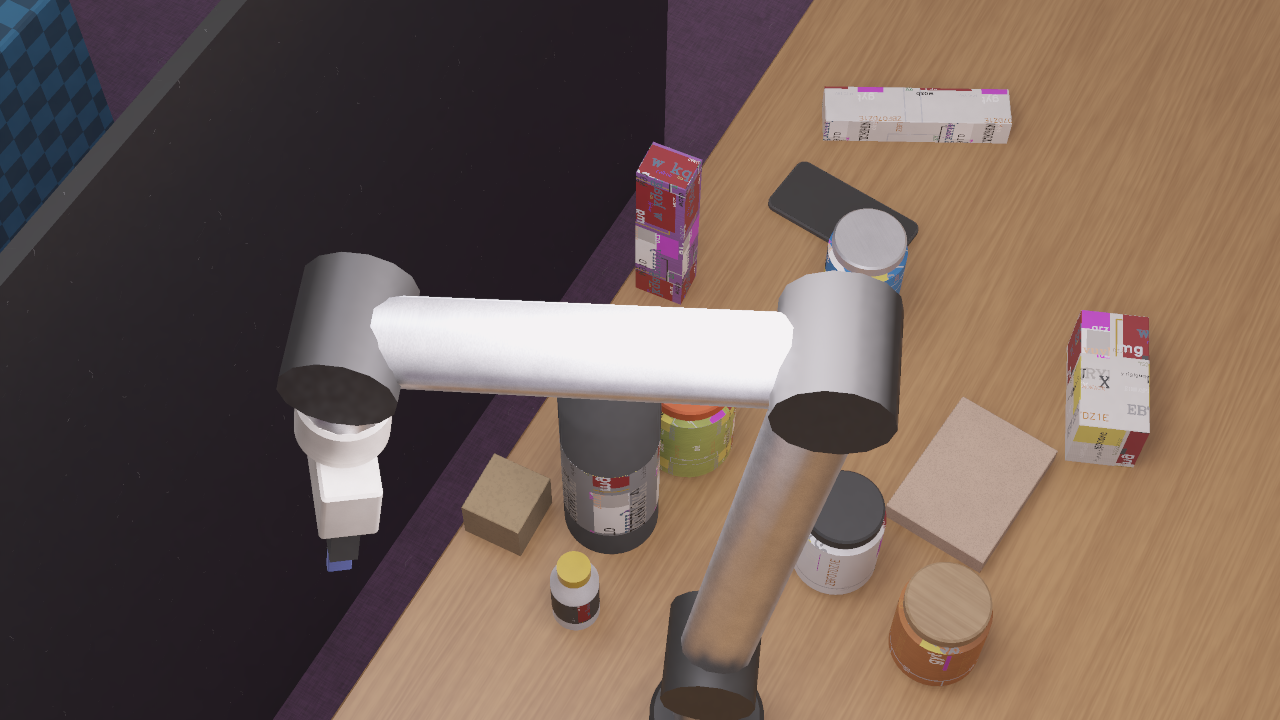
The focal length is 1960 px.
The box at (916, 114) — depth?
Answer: 203 cm
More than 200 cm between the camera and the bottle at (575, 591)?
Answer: no
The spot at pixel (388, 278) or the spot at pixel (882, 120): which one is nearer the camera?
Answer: the spot at pixel (388, 278)
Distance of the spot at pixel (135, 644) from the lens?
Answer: 210 cm
